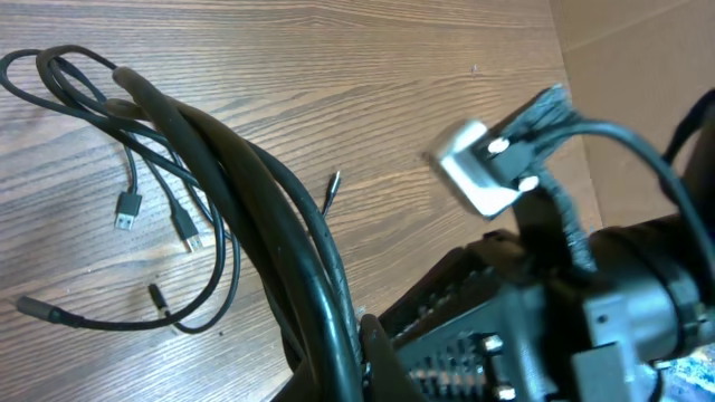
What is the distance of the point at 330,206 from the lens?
0.424 metres

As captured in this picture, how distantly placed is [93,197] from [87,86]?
93mm

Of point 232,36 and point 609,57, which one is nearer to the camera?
point 232,36

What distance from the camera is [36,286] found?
10.55 inches

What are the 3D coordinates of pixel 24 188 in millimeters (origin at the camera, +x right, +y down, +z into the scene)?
(-251, -10, 270)

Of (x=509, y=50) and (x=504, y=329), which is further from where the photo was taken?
(x=509, y=50)

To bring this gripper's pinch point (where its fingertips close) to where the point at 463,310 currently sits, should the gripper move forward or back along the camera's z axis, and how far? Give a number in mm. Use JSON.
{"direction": "forward", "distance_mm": 46}

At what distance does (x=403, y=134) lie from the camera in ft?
1.655

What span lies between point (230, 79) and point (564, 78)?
76.3 cm

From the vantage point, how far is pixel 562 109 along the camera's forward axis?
145 mm

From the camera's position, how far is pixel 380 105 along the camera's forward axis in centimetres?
48.6

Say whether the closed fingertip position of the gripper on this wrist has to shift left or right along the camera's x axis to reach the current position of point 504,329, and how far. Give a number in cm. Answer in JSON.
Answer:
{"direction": "right", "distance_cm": 5.6}

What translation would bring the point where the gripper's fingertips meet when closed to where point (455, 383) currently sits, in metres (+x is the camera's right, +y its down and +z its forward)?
(0.040, 0.040, 0.051)

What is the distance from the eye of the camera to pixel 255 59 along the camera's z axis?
0.389 metres

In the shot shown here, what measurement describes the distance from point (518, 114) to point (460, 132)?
0.023 metres

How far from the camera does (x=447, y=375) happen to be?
14.6 cm

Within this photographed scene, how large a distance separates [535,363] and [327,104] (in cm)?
36.6

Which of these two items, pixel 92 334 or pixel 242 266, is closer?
pixel 92 334

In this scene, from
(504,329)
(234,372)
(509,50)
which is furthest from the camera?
(509,50)

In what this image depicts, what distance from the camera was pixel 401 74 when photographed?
516 mm

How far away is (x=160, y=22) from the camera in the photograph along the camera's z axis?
0.338m

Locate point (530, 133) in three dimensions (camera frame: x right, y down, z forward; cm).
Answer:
(6.8, -2.7, 14.3)

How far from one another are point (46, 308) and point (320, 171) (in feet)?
0.882

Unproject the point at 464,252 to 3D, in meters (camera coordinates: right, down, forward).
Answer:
(0.052, 0.025, 0.180)

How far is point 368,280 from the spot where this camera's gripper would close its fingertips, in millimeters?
354

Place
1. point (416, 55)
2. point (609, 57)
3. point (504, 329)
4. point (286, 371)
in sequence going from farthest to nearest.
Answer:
point (609, 57) → point (416, 55) → point (286, 371) → point (504, 329)
